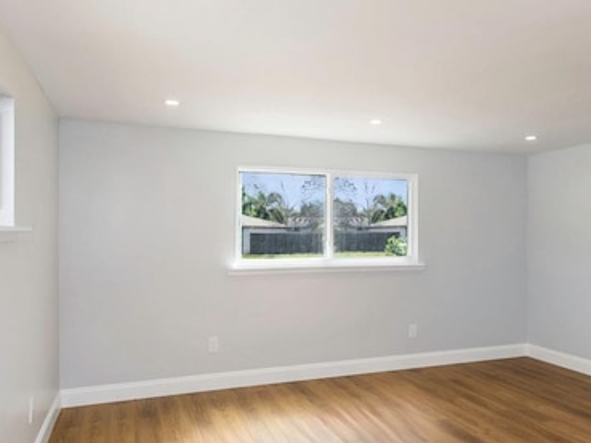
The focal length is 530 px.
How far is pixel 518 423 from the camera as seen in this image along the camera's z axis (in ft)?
11.8

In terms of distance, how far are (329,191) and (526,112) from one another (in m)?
2.02

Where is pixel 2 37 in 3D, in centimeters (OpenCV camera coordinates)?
(-124, -79, 254)

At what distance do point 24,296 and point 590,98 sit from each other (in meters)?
3.52

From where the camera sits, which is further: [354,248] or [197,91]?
[354,248]

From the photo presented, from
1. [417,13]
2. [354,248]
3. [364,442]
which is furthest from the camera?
[354,248]

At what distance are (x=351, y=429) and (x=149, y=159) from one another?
2702 mm

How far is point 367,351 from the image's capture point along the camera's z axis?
16.8ft

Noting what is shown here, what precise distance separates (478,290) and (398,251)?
39.4 inches

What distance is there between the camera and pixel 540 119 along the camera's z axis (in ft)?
12.8

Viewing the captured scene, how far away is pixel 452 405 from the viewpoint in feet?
13.3

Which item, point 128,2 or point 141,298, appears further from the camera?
point 141,298

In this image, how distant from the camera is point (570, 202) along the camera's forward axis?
509 cm

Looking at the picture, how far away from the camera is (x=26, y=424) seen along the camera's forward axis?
2.97 m

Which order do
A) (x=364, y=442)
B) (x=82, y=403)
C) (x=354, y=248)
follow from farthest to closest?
1. (x=354, y=248)
2. (x=82, y=403)
3. (x=364, y=442)

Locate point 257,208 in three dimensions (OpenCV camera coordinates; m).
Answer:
(-0.33, -0.11, 4.96)

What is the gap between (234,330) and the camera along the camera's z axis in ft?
15.6

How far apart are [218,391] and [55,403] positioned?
1.22m

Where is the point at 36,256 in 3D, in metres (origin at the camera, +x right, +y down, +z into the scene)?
(-1.48, 0.21, 3.30)

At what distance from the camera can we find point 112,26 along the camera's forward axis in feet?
8.13

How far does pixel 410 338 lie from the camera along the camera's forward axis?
526 cm

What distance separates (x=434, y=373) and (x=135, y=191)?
319cm

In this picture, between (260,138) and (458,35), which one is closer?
(458,35)
